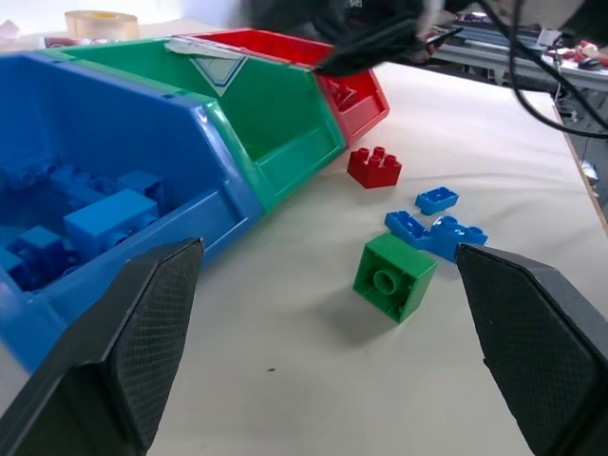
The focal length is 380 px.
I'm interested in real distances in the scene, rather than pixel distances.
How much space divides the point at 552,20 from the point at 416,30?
112 millimetres

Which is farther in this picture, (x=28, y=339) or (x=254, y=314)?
(x=254, y=314)

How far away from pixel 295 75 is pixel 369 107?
0.342ft

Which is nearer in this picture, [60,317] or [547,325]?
[547,325]

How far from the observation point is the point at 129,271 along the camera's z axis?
2.90 inches

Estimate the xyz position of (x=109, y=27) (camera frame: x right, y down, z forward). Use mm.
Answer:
(-276, -292, 531)

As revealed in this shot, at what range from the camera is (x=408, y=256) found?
0.567 ft

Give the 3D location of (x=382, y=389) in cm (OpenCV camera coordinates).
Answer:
(3.2, 6.4, 15.0)

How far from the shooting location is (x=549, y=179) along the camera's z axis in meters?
0.35

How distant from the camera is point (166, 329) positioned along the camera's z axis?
7.5 centimetres

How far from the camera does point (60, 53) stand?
23.5cm

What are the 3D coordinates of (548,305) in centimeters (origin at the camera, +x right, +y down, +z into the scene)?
(4.4, 1.3, 6.6)

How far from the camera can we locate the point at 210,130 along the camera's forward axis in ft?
0.55

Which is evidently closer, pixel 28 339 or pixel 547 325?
pixel 547 325

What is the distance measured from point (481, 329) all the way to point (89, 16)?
645mm

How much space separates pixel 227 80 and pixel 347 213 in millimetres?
140

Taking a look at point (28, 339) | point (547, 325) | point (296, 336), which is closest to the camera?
point (547, 325)

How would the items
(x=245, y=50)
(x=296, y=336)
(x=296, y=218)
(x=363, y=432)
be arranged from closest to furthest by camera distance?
(x=363, y=432) → (x=296, y=336) → (x=296, y=218) → (x=245, y=50)

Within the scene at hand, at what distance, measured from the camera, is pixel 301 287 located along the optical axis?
0.630 ft

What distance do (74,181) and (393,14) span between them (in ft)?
0.75

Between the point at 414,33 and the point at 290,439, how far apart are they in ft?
0.81

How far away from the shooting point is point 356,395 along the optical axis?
0.15 meters

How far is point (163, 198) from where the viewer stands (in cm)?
19.7
